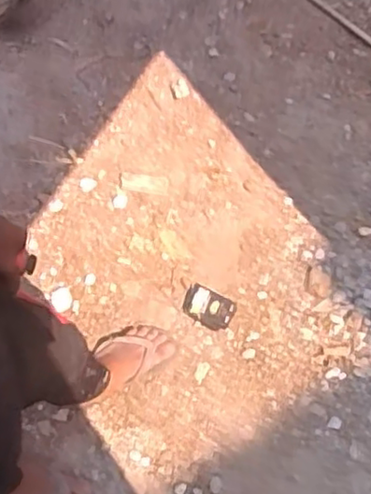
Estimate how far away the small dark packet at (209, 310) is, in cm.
148.5
